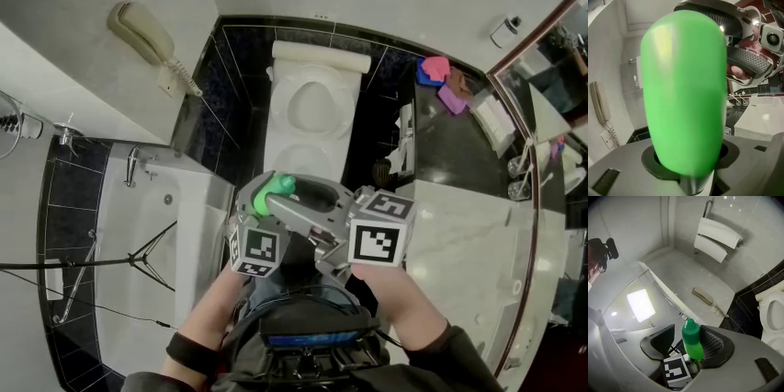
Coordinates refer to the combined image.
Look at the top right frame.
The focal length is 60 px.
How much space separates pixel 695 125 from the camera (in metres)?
0.038

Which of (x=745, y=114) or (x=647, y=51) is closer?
(x=647, y=51)

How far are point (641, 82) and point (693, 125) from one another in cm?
66.9

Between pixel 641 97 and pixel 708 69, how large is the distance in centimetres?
74.4

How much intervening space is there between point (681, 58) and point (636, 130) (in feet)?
2.755

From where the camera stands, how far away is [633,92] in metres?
0.561

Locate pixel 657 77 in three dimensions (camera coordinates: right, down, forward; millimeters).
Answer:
(-19, -13, 38)

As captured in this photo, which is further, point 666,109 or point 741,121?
point 741,121

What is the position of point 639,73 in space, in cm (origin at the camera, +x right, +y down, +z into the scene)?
(-45.1, -23.9, 52.2)

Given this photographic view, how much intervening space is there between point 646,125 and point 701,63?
0.794 m

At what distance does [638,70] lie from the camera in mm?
516

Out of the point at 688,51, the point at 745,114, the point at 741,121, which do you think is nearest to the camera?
the point at 688,51

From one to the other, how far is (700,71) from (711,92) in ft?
0.051

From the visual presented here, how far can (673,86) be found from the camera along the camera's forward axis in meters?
0.036

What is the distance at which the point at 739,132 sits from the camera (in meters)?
0.370

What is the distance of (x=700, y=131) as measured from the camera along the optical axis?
0.128 ft

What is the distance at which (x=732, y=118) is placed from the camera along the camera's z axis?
527 millimetres

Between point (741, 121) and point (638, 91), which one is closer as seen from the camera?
point (741, 121)

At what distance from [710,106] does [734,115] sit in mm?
750

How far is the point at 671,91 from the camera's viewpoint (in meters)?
0.036

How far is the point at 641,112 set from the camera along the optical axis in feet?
1.922

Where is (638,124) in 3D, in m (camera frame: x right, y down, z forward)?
(-0.518, 0.284, 0.566)

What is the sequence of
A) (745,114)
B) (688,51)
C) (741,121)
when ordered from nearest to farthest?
(688,51) < (741,121) < (745,114)
